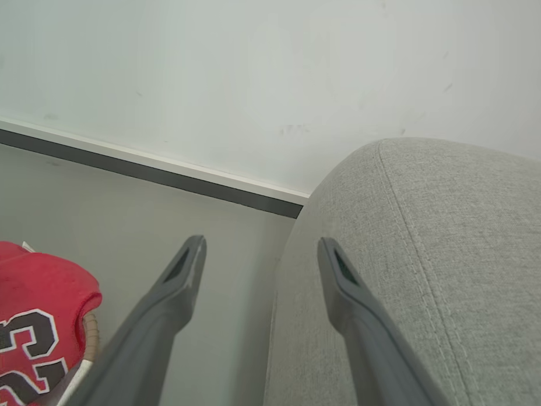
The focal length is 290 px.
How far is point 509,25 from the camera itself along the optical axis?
1.340ft

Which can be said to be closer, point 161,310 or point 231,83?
point 161,310

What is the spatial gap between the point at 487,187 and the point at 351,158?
12.3cm

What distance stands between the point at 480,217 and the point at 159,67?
1.693 feet

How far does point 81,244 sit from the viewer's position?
1.547ft

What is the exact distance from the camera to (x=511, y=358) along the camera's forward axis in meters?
0.108

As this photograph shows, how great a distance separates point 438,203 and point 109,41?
54.9 cm

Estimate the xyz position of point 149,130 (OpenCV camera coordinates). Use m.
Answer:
(-0.241, -0.143, 0.576)

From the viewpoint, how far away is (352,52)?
456mm

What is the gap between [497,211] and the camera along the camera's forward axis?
175 millimetres

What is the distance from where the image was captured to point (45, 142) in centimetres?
60.9

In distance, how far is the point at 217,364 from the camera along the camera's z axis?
0.382m

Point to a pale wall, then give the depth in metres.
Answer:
[184,52], 0.482 metres

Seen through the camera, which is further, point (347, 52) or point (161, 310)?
point (347, 52)

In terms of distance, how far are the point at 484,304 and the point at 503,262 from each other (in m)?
0.031

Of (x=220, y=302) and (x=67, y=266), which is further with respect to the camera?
(x=220, y=302)

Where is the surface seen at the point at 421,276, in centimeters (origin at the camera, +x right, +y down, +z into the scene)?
(8.0, 3.9, 15.0)

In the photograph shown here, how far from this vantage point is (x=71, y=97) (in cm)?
54.8
